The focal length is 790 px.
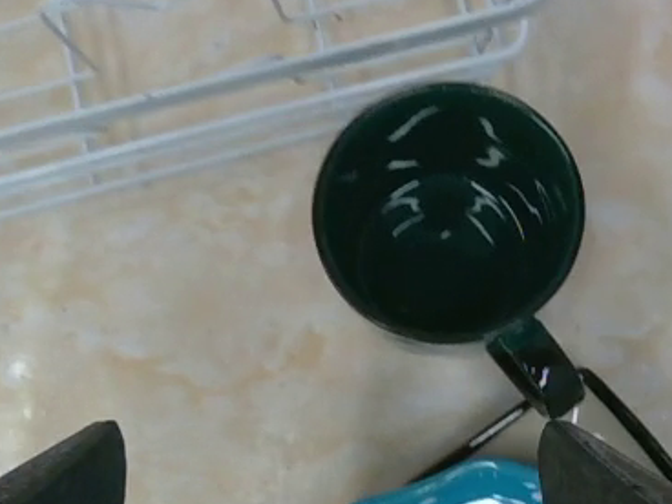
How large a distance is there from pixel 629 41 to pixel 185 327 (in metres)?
0.233

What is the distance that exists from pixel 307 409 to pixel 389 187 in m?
0.100

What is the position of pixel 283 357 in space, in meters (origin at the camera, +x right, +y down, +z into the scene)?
(-0.022, 0.046, 0.341)

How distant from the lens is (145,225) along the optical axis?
1.186 ft

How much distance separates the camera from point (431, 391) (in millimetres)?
331

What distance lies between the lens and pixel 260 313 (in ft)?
1.138

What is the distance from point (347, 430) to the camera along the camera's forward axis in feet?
1.087

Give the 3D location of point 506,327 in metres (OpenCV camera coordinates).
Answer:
(0.055, 0.025, 0.252)

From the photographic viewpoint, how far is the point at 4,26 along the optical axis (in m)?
0.390

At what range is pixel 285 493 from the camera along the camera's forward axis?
328 mm

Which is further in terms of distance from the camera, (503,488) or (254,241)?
(254,241)

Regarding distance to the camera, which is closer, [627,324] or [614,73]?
[627,324]

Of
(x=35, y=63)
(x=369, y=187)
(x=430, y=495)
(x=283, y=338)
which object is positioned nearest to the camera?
(x=430, y=495)

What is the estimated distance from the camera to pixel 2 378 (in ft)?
1.160

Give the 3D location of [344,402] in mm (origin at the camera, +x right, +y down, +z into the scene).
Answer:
(4, 65, 334)

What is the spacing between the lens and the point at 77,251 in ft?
1.189

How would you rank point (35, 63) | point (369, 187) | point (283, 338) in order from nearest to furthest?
point (369, 187) < point (283, 338) < point (35, 63)

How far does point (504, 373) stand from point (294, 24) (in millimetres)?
187

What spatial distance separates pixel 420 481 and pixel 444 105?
0.447ft

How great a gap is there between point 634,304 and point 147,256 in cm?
21.4

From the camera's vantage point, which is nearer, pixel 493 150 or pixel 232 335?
pixel 493 150

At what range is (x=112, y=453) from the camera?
0.135 metres

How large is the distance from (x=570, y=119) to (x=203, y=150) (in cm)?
16.4
